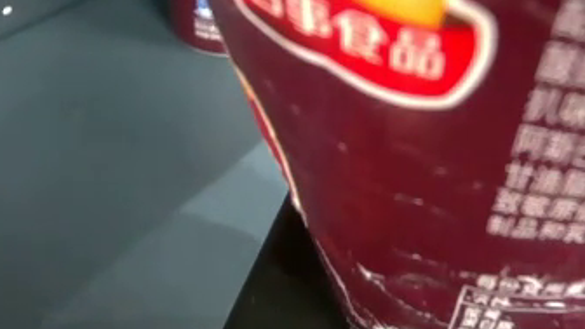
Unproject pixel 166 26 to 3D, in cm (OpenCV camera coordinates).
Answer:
(-7.7, -8.6, 36.9)

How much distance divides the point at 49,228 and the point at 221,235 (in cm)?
7.6

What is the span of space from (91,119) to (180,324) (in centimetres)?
12.3

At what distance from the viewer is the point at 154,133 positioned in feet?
1.065

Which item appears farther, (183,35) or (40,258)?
(183,35)

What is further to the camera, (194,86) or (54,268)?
(194,86)

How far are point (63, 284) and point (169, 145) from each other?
87 millimetres

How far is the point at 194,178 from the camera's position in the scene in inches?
12.29

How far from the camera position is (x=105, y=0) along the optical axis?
373 mm

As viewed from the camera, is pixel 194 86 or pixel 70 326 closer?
pixel 70 326

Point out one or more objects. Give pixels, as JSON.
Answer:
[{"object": "can", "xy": [535, 77]}]

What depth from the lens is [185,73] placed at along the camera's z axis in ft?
1.155

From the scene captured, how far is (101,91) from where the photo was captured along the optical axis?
33.4cm

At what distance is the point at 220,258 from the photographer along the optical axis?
28.8cm

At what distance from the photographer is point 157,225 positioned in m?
0.294

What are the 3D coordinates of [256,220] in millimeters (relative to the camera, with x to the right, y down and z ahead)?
(-17, 28, 304)

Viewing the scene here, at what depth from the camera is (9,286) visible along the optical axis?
0.266m

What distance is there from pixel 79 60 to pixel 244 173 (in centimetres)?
11.6
